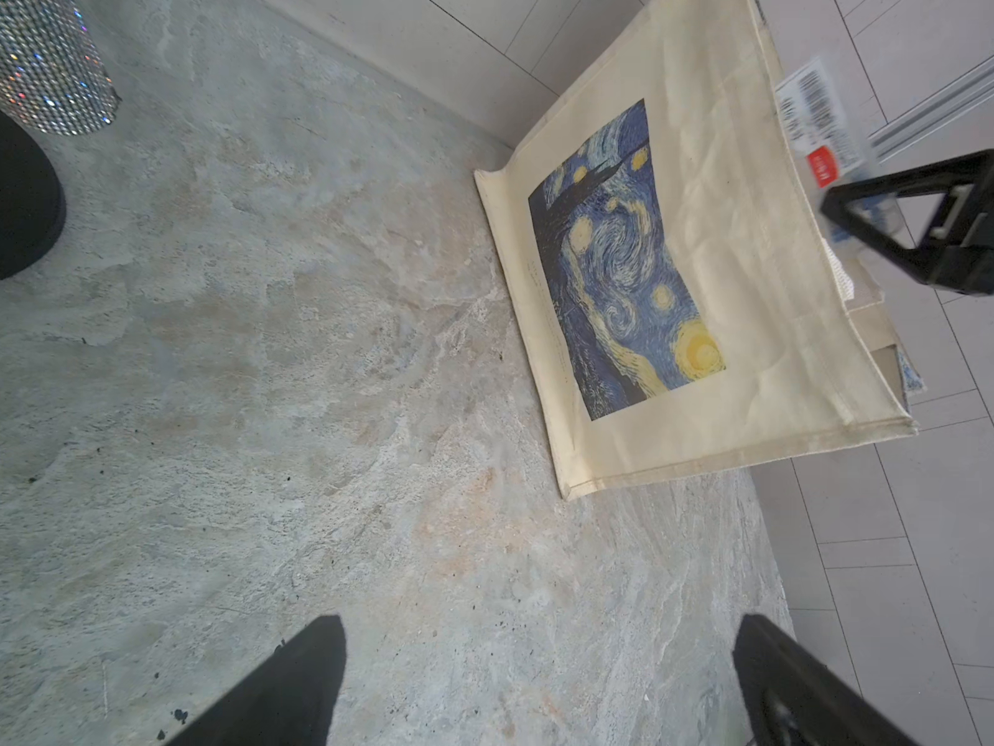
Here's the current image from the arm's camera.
Q: Find the gripper displacement, left-right and up-down in the camera view, that aligns it with the case at (811, 122). Answer in m. Round it. Answer in a sentence.
A: Lining up the fingers on the case at (811, 122) means moving them 0.20 meters right and 0.12 meters up.
Q: Advance the TCP 0.7 meters along its approach direction: would it remain short of the case at (811, 122)?
A: no
